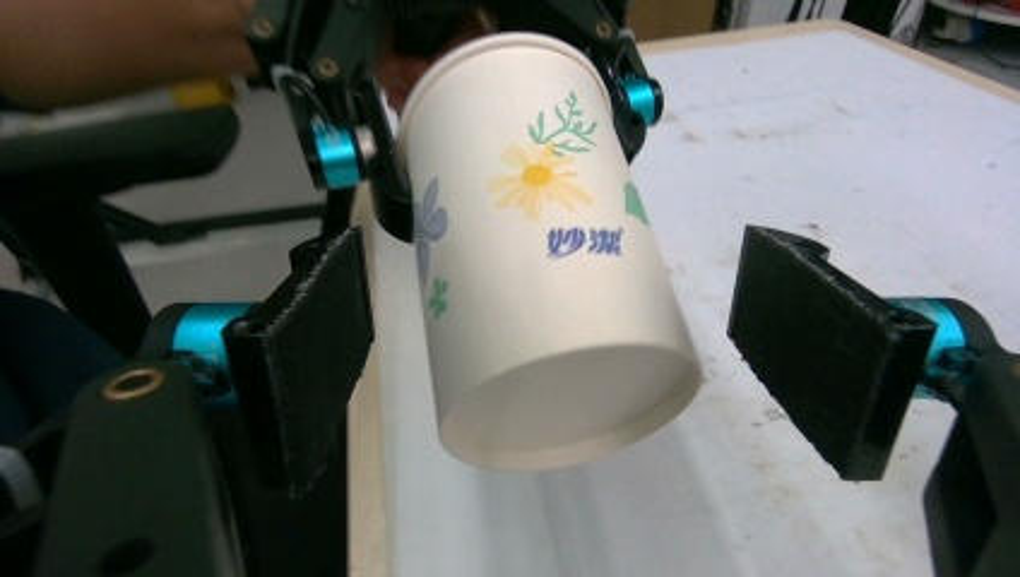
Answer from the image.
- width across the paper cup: 5 centimeters.
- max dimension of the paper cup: 10 centimeters.
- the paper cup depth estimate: 9 centimeters.
